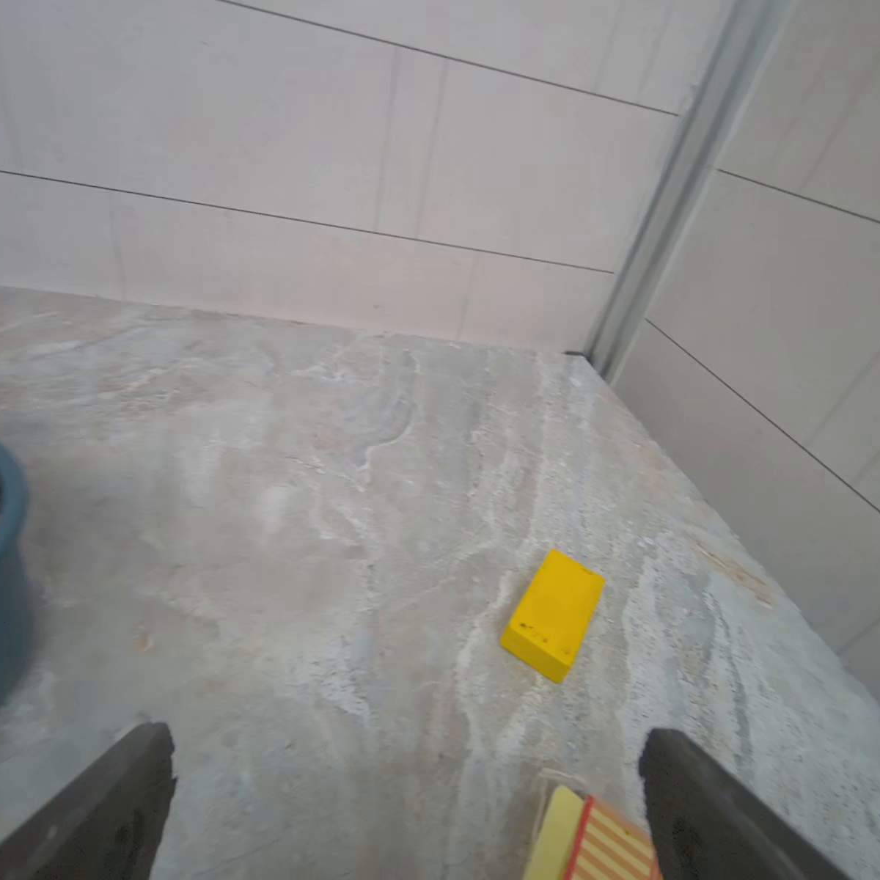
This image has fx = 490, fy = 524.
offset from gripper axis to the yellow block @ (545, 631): right by 6.2 cm and down by 7.4 cm
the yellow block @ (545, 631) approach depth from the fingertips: 10.6 cm
